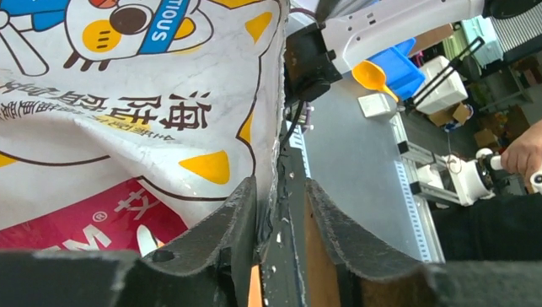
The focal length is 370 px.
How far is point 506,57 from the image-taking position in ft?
12.777

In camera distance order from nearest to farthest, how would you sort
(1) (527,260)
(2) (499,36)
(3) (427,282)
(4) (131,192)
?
(3) (427,282) < (4) (131,192) < (1) (527,260) < (2) (499,36)

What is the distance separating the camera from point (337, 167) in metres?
0.681

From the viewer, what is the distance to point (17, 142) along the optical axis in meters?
0.184

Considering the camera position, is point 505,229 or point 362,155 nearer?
point 362,155

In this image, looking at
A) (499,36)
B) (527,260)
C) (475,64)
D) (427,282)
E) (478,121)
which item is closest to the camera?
(427,282)

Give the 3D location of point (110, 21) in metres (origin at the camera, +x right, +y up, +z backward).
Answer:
(-0.099, 0.082, -0.226)

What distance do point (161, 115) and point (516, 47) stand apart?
4747 mm

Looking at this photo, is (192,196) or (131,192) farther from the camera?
(131,192)

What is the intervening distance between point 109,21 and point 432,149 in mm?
3749

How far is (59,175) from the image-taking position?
0.603ft

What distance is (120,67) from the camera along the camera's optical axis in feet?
0.687

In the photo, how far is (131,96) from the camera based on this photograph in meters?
0.201

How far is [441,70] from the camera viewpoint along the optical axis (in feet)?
11.245

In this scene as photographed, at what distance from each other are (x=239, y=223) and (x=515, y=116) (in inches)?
196.51

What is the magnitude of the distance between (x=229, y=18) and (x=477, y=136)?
4.862 meters

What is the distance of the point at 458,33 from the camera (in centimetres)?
374.1

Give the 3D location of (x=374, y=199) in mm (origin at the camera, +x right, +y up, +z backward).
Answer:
(211, -93, -738)

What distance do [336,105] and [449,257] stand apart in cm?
58.9

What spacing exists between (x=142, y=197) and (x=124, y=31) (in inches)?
4.09

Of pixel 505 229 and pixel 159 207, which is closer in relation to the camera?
pixel 159 207

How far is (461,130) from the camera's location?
428.3 cm

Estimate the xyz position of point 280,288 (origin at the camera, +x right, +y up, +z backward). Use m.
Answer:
(0.012, -0.173, -0.475)
